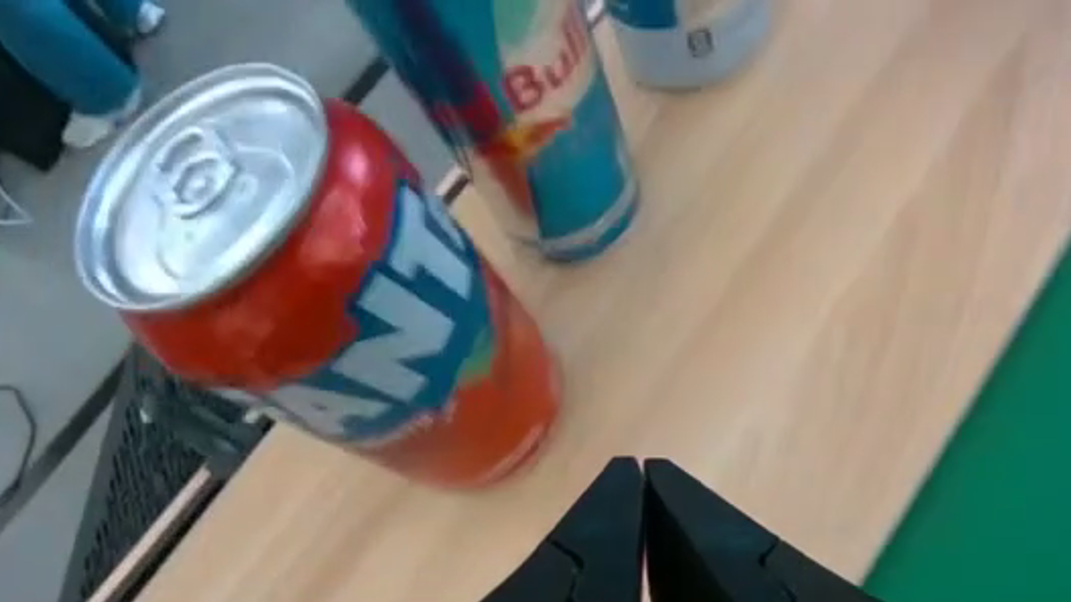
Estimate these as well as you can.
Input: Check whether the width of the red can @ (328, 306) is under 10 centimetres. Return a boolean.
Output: true
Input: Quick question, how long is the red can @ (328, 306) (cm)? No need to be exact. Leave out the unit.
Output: 13
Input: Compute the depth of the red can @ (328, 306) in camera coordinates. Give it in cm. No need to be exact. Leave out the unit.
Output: 13
